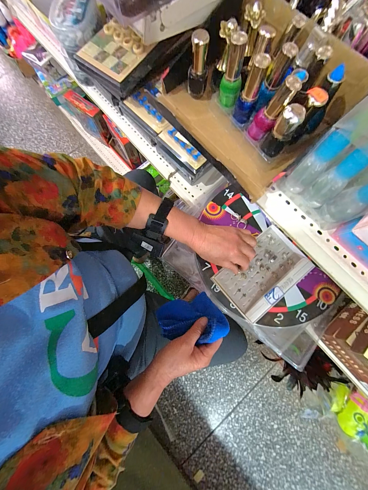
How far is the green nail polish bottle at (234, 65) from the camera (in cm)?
25.2
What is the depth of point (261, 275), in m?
0.398
